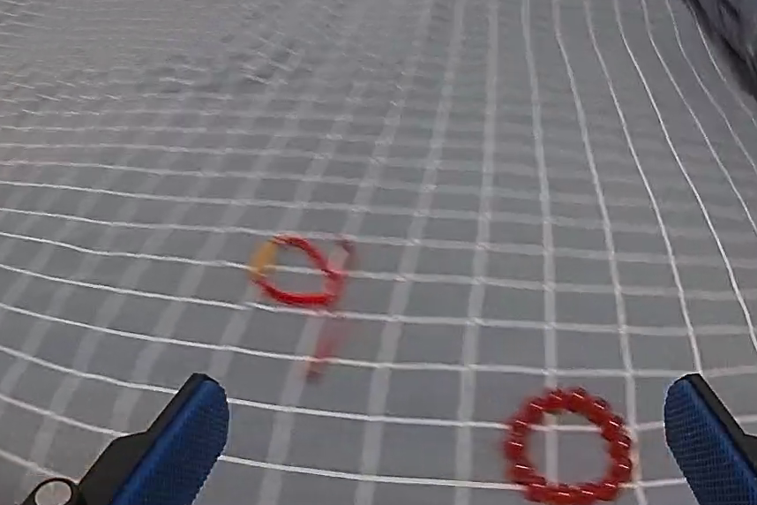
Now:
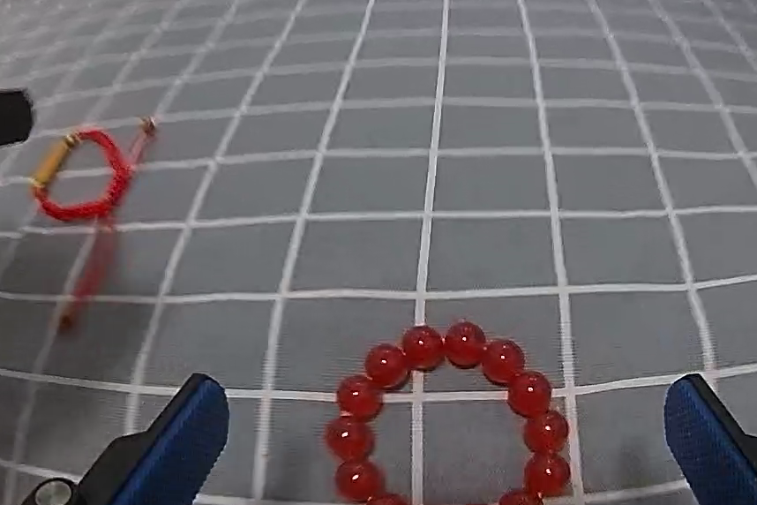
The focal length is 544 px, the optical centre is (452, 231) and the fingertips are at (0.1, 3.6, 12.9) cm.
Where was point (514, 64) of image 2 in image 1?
[593, 224]
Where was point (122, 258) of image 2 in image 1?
[349, 336]
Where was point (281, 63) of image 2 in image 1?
[436, 207]
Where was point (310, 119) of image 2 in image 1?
[464, 254]
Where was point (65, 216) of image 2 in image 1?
[289, 300]
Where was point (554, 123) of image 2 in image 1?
[621, 270]
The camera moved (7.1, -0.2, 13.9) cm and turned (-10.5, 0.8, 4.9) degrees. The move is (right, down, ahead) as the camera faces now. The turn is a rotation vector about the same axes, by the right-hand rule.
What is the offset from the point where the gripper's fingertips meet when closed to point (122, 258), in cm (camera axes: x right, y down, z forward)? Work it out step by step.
In image 1: (349, 336)
Lens distortion: too large to triangulate
Depth by eye ≈ 19.7 cm
Right of the camera ≈ -13.8 cm
Down from the camera ≈ 1.1 cm
Offset = (right, down, depth) - fingertips = (-13.8, 1.1, 19.7) - (0.1, 3.6, 12.9) = (-13.9, -2.5, 6.8) cm
Between the fingers? no
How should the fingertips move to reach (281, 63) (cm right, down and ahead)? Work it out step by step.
In image 1: (436, 207)
Lens distortion: too large to triangulate
Depth by eye ≈ 28.8 cm
Right of the camera ≈ -9.7 cm
Down from the camera ≈ -9.6 cm
Offset = (right, down, depth) - fingertips = (-9.7, -9.6, 28.8) - (0.1, 3.6, 12.9) = (-9.8, -13.2, 15.9) cm
Between the fingers? no
